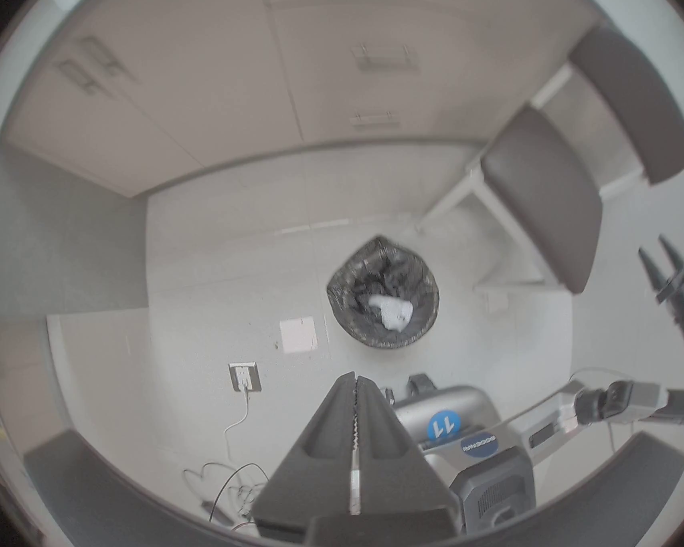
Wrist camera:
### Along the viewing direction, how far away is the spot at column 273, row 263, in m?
~0.73 m

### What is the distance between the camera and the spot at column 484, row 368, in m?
~0.70 m

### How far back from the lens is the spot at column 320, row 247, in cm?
~73 cm

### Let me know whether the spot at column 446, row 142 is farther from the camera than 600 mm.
Yep

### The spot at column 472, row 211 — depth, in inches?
~29 in

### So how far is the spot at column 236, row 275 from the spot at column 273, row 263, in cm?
~15 cm

